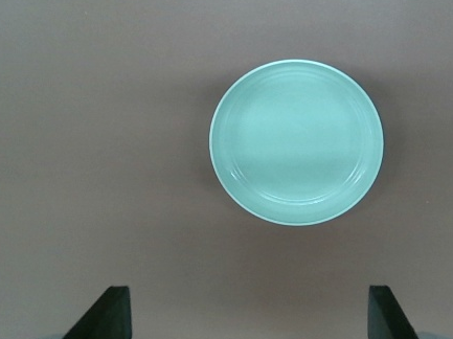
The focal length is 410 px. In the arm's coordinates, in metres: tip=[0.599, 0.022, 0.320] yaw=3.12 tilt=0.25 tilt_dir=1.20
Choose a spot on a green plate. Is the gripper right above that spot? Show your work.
Green plate: pixel (297, 139)
Where the gripper would land: (290, 107)
Error right in the image ≈ 0.009 m
Error up in the image ≈ -0.039 m
Image right, in the arm's axes = (cos(yaw), sin(yaw)) = (cos(3.12), sin(3.12)) = (-1.000, 0.022)
Image up, in the arm's axes = (-sin(yaw), cos(yaw)) = (-0.022, -1.000)
Move = error right * image right + error up * image up = 0.009 * (-1.000, 0.022) + (-0.039) * (-0.022, -1.000) = (-0.008, 0.039) m
New position = tip + move = (0.599, 0.022) + (-0.008, 0.039) = (0.591, 0.061) m
Distance to move = sqrt((-0.008)^2 + 0.039^2) = 0.040 m
Lined up (within 0.02 m)? 0.040 >= 0.02, so no
